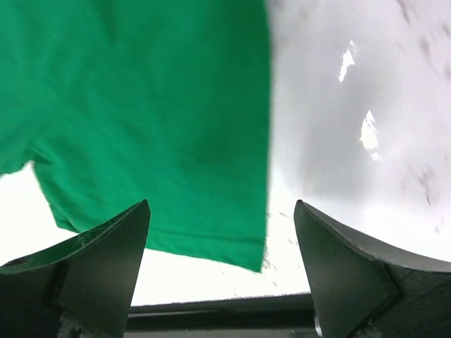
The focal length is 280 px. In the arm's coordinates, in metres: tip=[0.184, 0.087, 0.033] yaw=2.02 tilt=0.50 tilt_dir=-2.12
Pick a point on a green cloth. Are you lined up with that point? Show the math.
Green cloth: at (135, 100)
Going straight down, the gripper lands at: (231, 187)
Gap right in the image ≈ -0.056 m
Gap up in the image ≈ 0.052 m
Image right, in the arm's axes = (cos(yaw), sin(yaw)) = (cos(2.02), sin(2.02)) = (-0.434, 0.901)
Image up, in the arm's axes = (-sin(yaw), cos(yaw)) = (-0.901, -0.434)
Move = gap right × image right + gap up × image up = -0.056 × (-0.434, 0.901) + 0.052 × (-0.901, -0.434) = (-0.023, -0.073) m
New position = tip + move = (0.184, 0.087) + (-0.023, -0.073) = (0.161, 0.014) m
Length of the move = √((-0.023)² + (-0.073)²) = 0.077 m
Lined up (within 0.02 m)? 0.077 ≥ 0.02, so no
